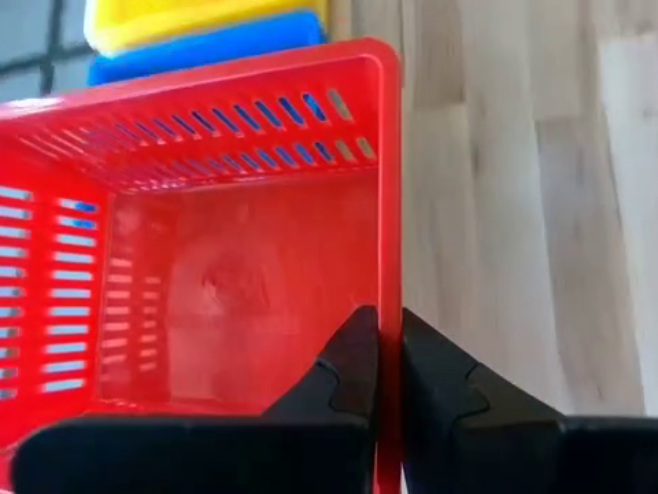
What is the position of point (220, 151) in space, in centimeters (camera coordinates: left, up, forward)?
(4.0, 3.5, 16.7)

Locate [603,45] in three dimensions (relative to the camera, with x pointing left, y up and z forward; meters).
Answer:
(-0.190, 0.139, 0.296)

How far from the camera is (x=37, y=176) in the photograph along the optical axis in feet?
0.602

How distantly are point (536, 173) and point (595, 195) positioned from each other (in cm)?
3.9

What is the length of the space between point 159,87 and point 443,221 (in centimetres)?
22.5

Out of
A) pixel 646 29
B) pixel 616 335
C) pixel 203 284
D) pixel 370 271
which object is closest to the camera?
pixel 370 271

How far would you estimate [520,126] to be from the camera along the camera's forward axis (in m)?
0.306

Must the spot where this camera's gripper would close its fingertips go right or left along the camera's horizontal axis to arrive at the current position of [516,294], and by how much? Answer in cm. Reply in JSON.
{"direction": "right", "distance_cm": 10.8}

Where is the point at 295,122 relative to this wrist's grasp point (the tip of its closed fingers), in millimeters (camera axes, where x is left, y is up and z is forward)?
(26, 60, 36)

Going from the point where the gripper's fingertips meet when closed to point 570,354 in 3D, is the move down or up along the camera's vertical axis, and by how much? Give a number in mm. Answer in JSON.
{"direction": "down", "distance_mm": 47}

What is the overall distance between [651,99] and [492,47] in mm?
113

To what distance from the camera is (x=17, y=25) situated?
1889 mm

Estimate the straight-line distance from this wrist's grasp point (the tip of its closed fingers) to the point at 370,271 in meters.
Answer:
0.056

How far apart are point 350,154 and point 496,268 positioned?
6.91 inches

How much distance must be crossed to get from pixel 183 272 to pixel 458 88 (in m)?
0.246

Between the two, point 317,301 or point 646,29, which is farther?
point 646,29

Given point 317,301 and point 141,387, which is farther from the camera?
point 141,387

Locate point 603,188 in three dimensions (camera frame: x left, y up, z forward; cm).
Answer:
(-17.9, 3.8, 27.9)

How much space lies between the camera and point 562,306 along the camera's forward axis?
0.901ft

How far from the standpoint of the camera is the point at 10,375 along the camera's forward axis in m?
0.173

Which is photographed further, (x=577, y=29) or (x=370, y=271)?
(x=577, y=29)

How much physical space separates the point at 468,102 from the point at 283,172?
0.202 metres

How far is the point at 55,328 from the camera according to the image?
0.187 metres

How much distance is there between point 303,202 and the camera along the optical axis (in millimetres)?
178

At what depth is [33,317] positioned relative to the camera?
0.592 feet

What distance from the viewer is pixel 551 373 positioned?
26.9 centimetres

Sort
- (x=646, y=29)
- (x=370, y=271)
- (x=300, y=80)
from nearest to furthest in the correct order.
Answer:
(x=300, y=80) < (x=370, y=271) < (x=646, y=29)
